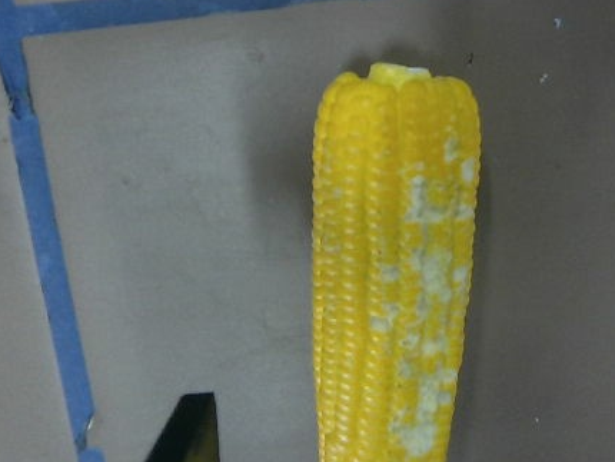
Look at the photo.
### Compute the distance along the gripper's forward axis from the finger tips to the corn located at x=395, y=156. Answer in m. Format: JSON
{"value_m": 0.034}

### Relative to my fingertips, how far to the side is the corn located at x=395, y=156 in m? Format: JSON Use signs: + is right.
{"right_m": -0.003}

### Report the corn located at x=395, y=156's offset above or below the gripper's aim line in the tool frame. Answer in m. Format: JSON Use signs: + is down.
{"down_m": -0.058}

